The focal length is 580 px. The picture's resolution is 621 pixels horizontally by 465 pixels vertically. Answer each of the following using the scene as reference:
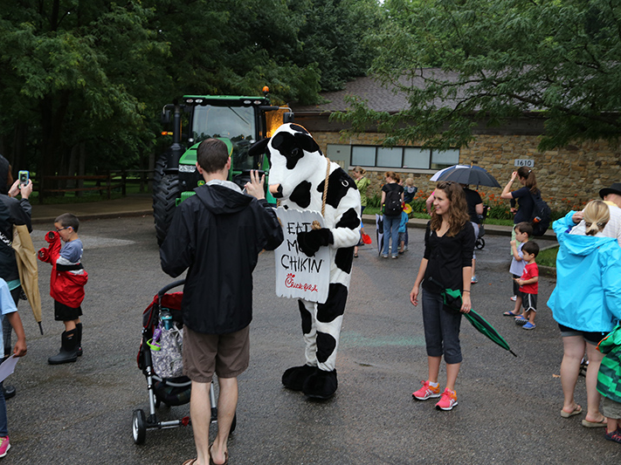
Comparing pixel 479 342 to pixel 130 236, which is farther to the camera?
pixel 130 236

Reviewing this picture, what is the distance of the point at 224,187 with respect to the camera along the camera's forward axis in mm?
3444

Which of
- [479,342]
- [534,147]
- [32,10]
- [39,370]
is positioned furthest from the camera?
[534,147]

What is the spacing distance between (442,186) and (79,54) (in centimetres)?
1283

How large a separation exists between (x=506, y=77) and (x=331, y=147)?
13.7 metres

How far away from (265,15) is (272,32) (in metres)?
1.09

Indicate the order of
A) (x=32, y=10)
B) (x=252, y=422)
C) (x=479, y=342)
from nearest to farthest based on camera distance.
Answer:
(x=252, y=422) → (x=479, y=342) → (x=32, y=10)

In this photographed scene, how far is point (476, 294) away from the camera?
357 inches

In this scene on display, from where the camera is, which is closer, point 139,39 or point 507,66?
point 507,66

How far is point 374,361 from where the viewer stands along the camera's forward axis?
5.68 metres

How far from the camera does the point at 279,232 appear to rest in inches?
144

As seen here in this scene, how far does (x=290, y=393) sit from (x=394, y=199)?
24.0 feet

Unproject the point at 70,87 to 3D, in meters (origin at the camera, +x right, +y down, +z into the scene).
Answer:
(-6.41, -3.87, 15.41)

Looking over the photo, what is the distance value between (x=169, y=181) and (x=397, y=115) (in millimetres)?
5355

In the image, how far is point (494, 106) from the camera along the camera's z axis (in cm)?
1152

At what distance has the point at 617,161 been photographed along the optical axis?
1894 centimetres

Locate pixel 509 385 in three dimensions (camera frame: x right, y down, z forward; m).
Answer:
(1.77, 1.36, 5.15)

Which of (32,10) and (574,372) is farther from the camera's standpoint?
(32,10)

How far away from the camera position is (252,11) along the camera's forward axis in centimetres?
2208

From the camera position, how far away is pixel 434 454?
12.5ft

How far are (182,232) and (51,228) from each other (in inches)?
507

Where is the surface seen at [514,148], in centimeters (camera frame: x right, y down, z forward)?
(725, -299, 2068)

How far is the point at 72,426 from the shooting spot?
4.09 meters
